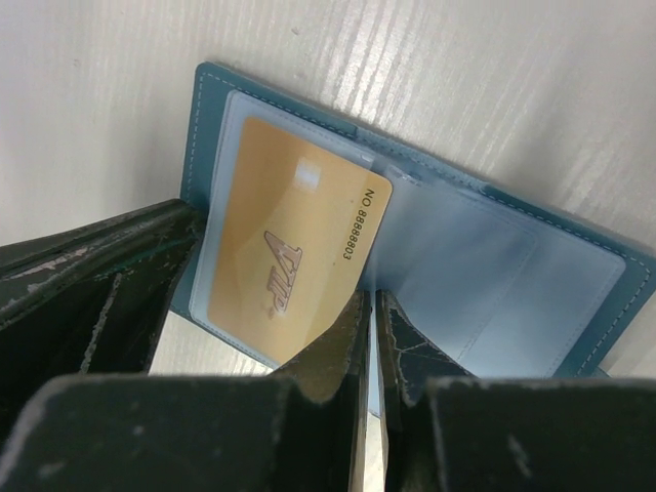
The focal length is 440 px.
What gripper opening do I need for the gold credit card? No need to be exact. Don't use digits.
Two inches

